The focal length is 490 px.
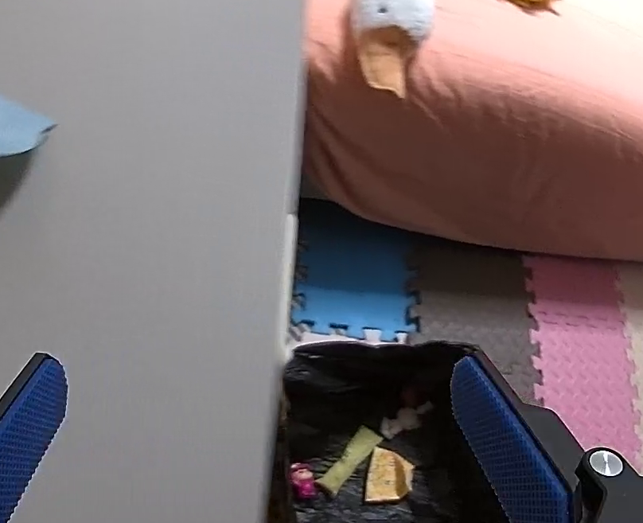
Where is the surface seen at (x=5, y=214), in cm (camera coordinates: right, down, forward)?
(-14.8, -2.1, 19.7)

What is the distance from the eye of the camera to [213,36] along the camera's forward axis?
0.278 m

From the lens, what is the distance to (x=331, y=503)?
79.7 centimetres

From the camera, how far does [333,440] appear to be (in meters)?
0.847

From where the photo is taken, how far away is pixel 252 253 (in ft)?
0.668

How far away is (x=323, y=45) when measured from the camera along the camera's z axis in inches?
29.05

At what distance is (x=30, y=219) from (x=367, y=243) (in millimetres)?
942

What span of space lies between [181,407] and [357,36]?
0.684 m

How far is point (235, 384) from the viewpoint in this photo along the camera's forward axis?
175mm

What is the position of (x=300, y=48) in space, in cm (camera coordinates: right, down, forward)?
(-1.1, -12.9, 27.9)

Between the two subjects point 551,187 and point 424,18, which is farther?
point 551,187

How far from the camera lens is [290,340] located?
0.984 m

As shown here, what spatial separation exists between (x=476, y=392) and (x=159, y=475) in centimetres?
11.3

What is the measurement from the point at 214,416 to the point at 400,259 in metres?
0.959

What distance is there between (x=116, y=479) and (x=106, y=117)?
0.592ft

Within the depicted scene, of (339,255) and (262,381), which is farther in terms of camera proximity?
(339,255)

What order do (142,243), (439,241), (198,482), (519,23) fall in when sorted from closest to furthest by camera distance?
1. (198,482)
2. (142,243)
3. (519,23)
4. (439,241)

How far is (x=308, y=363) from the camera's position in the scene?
0.749 metres

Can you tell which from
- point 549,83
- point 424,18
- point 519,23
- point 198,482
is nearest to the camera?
point 198,482

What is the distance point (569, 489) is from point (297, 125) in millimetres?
213

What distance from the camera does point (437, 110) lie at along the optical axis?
785mm

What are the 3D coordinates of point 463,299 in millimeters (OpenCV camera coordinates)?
(316, 86, 1060)
